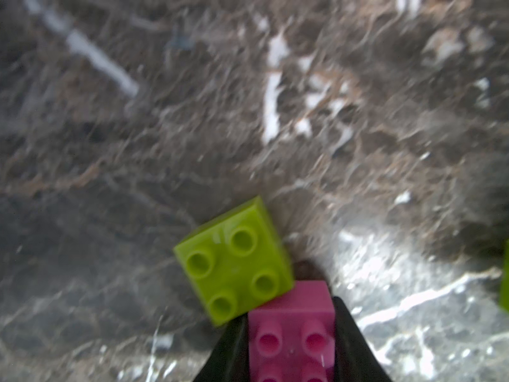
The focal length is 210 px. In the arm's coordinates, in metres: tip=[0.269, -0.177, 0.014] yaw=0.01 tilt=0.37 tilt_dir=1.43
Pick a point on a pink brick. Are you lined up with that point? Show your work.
Pink brick: at (291, 344)
Spot straight below the gripper: (287, 306)
Error right in the picture ≈ 0.000 m
Error up in the picture ≈ 0.001 m
Picture right, in the arm's axes = (cos(yaw), sin(yaw)) = (cos(0.01), sin(0.01)) = (1.000, 0.010)
Picture up, in the arm's axes = (-sin(yaw), cos(yaw)) = (-0.010, 1.000)
Move = error right · picture right + error up · picture up = 0.000 · (1.000, 0.010) + 0.001 · (-0.010, 1.000) = (0.000, 0.001) m
Target = tip + move = (0.269, -0.177) + (0.000, 0.001) = (0.269, -0.176) m
Length of the move = √(0.000² + 0.001²) = 0.001 m
Lined up (within 0.02 m)? 0.001 < 0.02, so yes
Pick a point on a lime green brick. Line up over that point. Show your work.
Lime green brick: at (232, 256)
Spot straight below the gripper: (287, 306)
Error right in the picture ≈ -0.020 m
Error up in the picture ≈ 0.030 m
Picture right, in the arm's axes = (cos(yaw), sin(yaw)) = (cos(0.01), sin(0.01)) = (1.000, 0.010)
Picture up, in the arm's axes = (-sin(yaw), cos(yaw)) = (-0.010, 1.000)
Move = error right · picture right + error up · picture up = -0.020 · (1.000, 0.010) + 0.030 · (-0.010, 1.000) = (-0.020, 0.030) m
Target = tip + move = (0.269, -0.177) + (-0.020, 0.030) = (0.249, -0.147) m
Length of the move = √((-0.020)² + 0.030²) = 0.036 m
Lined up to begin with (within 0.02 m)? 0.036 ≥ 0.02, so no
